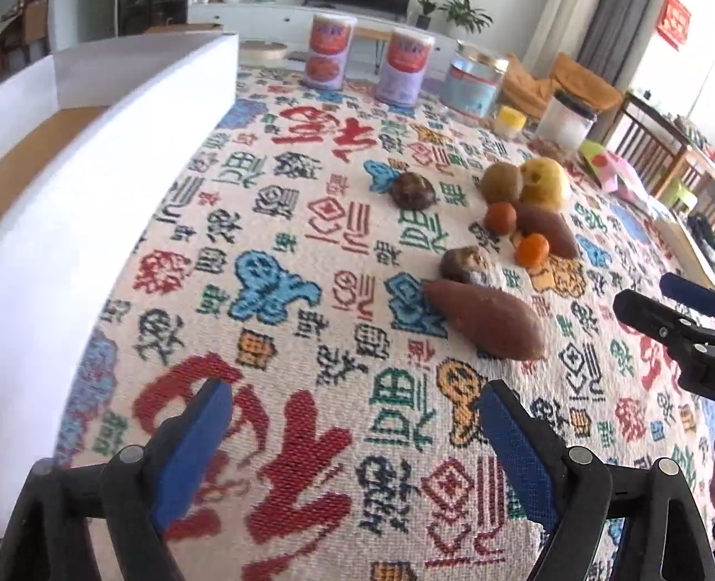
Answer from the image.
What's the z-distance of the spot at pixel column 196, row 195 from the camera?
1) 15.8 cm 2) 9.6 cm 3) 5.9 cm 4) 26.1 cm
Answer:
4
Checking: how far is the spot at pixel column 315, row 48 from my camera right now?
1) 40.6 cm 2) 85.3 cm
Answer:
1
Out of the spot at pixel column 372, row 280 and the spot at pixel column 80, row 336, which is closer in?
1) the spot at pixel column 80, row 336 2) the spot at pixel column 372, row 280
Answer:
1
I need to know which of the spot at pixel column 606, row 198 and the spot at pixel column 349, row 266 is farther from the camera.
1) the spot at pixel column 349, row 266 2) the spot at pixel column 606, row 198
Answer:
2
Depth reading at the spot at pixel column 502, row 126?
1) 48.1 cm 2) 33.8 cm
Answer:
1
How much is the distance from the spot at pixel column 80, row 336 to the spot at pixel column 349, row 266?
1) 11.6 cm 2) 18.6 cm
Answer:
2
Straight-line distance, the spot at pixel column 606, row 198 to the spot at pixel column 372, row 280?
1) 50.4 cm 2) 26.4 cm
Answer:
1
